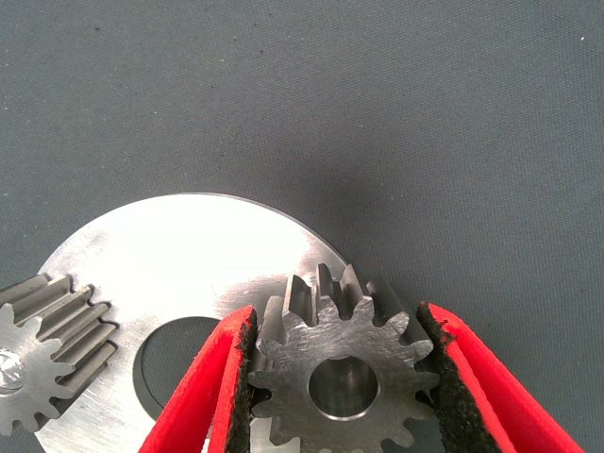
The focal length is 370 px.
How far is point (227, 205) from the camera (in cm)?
12.6
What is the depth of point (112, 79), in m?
0.12
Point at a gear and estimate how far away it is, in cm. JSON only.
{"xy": [343, 349], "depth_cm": 7.6}
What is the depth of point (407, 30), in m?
0.12
